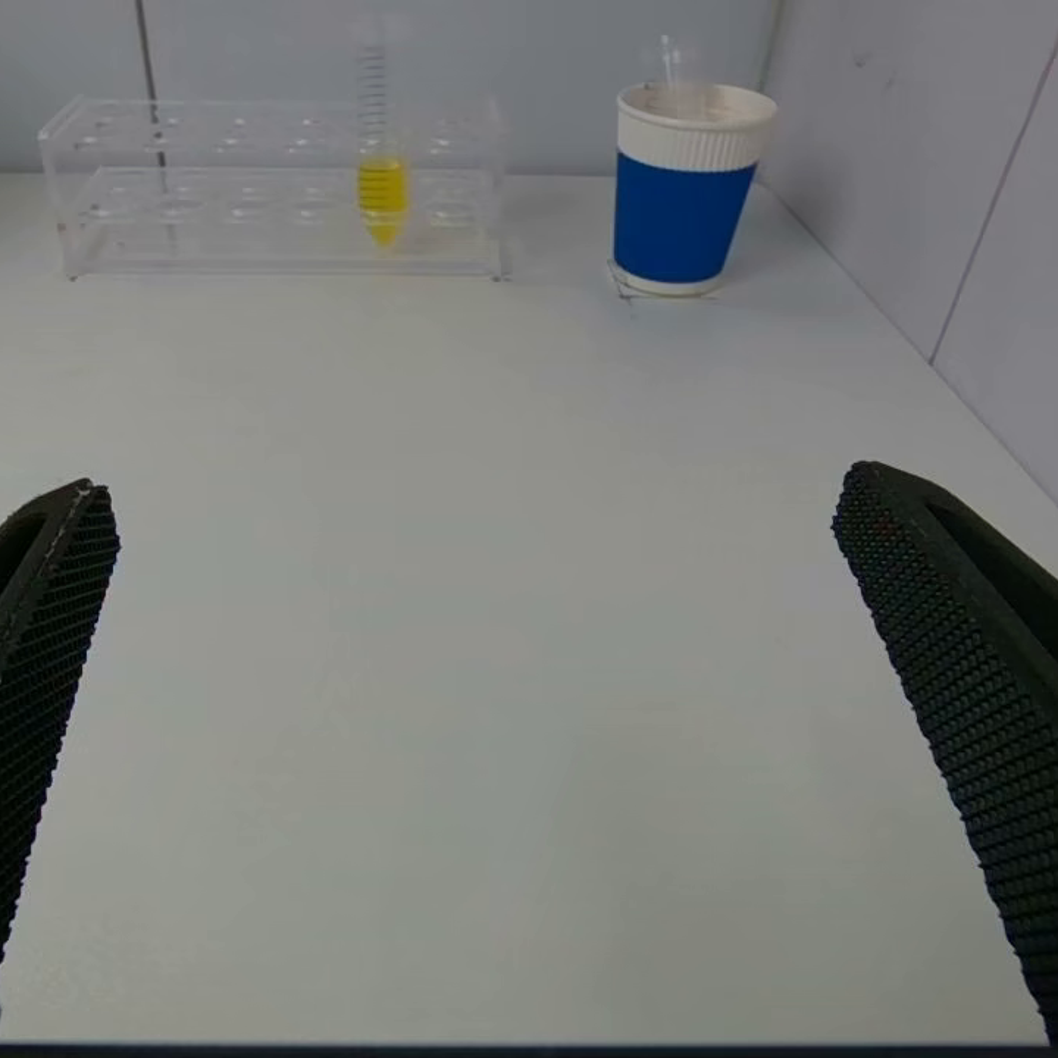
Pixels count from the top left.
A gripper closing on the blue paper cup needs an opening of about 62mm.
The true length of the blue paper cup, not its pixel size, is 109mm.
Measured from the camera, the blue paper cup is 441mm away.
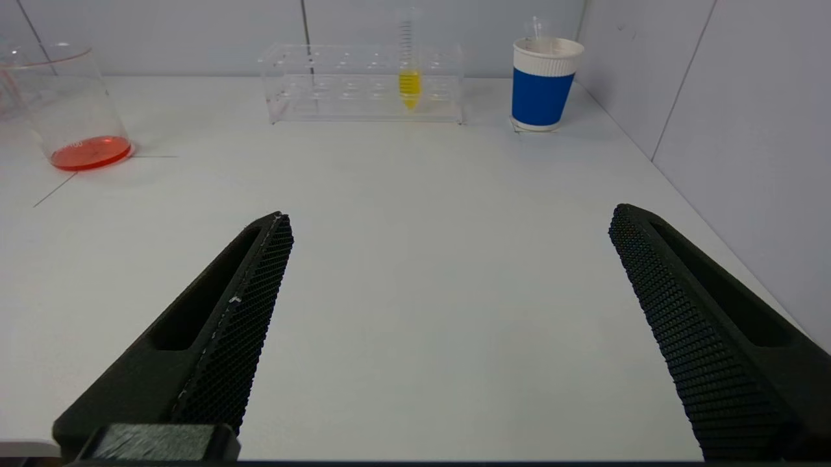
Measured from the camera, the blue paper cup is 441mm away.
